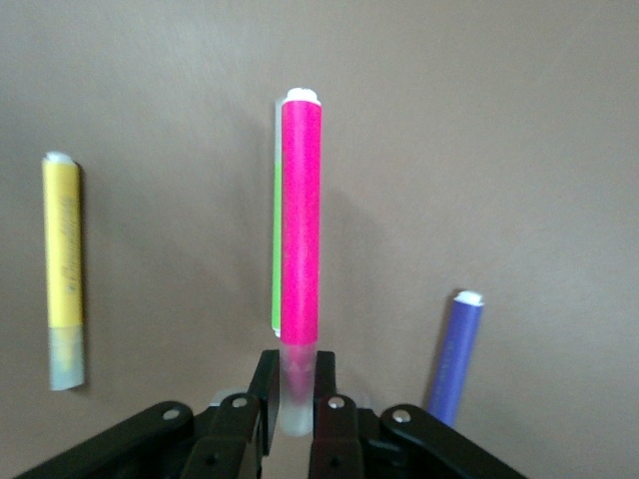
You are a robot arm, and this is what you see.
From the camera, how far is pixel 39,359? Depth: 22.2 centimetres.
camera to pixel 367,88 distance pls Depth: 22.0 centimetres.
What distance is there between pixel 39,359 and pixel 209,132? Best guess: 16.4 centimetres.
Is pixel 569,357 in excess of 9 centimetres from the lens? Yes.
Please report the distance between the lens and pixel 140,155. Its depth is about 22.2 centimetres.
